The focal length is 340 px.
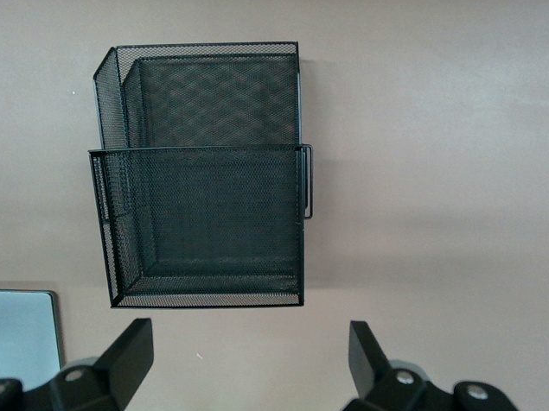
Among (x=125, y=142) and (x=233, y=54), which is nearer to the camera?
(x=125, y=142)

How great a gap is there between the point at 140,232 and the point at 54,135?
8.49 inches

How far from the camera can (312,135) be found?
1.715 ft

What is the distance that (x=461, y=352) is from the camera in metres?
0.588

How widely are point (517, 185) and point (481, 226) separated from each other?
8.4 cm

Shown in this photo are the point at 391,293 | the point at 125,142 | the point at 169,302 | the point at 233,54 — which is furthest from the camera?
the point at 391,293

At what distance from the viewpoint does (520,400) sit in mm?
604

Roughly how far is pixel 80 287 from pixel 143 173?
0.795 ft

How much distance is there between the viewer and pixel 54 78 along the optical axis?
51.6cm

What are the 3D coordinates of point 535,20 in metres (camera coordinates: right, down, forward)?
(0.380, -0.270, 0.483)

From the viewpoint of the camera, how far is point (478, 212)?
540 millimetres

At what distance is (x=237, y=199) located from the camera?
0.538 meters

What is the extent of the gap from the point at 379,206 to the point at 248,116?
255 millimetres

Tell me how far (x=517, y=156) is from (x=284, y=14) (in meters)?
0.422

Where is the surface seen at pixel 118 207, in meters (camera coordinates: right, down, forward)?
(-0.201, 0.003, 0.433)

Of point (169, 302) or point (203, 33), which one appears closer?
point (169, 302)

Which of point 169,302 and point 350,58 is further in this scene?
point 350,58

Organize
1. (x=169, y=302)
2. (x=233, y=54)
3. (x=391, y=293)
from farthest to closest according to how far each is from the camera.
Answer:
(x=391, y=293) > (x=233, y=54) > (x=169, y=302)

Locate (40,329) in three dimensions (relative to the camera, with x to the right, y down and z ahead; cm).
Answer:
(-41.8, 22.2, 59.3)

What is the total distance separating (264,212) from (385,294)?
250 millimetres

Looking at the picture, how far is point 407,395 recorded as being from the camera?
0.316ft

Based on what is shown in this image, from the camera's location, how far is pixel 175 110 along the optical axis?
518 millimetres

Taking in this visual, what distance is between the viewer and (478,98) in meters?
0.506
